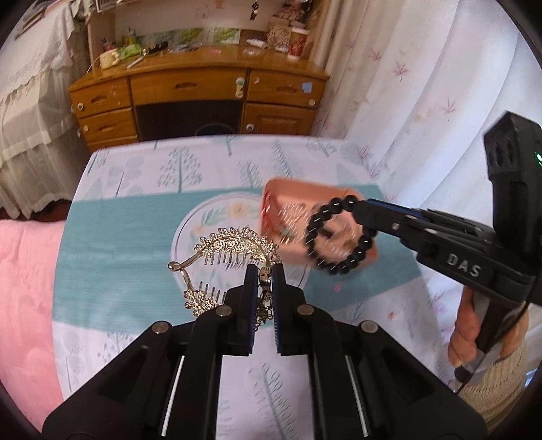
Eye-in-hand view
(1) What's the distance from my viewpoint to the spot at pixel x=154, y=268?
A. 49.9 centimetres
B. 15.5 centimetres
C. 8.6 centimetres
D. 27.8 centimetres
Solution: D
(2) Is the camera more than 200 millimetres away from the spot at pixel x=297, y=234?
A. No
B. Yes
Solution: B
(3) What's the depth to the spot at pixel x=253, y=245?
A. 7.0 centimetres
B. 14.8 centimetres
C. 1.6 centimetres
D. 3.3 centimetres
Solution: B
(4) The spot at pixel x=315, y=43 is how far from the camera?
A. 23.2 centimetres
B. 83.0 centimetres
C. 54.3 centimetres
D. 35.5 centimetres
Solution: B
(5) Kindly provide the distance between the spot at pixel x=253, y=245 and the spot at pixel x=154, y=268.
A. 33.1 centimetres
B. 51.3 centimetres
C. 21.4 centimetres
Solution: C
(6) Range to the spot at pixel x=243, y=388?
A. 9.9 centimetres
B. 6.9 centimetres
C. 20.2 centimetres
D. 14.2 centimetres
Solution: C
